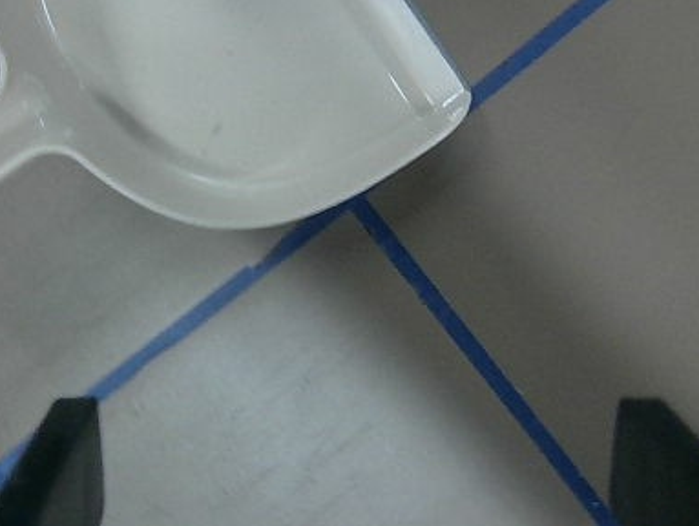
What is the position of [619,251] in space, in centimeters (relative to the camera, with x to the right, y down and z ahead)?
(13.8, -0.6, 44.3)

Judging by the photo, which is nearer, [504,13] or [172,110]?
[172,110]

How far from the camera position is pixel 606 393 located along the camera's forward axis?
450mm

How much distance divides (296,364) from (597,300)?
0.158 meters

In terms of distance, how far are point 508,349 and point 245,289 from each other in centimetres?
13.8

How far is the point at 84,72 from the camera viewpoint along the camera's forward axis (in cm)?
38.7

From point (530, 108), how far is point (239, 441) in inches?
8.79

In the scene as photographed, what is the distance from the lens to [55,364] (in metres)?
0.417

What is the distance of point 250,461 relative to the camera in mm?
433

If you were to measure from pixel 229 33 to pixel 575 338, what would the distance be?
0.233 m

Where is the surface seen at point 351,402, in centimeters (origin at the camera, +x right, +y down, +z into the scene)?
(0.1, 7.1, 43.5)

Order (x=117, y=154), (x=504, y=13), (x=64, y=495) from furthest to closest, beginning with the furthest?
1. (x=504, y=13)
2. (x=117, y=154)
3. (x=64, y=495)

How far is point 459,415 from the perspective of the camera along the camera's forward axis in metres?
0.442

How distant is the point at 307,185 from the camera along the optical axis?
40.9 centimetres

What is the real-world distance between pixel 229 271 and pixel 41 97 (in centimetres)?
12.2

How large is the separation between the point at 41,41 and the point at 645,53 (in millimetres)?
297

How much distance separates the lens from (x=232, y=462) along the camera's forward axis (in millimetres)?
432

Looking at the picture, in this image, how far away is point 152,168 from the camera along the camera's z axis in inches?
15.53

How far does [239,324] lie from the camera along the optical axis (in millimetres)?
425

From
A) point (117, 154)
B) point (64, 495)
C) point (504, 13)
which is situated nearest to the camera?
point (64, 495)

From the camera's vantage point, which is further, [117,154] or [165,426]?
[165,426]

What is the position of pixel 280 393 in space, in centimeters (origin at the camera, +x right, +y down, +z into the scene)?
(-3.5, 6.6, 43.1)
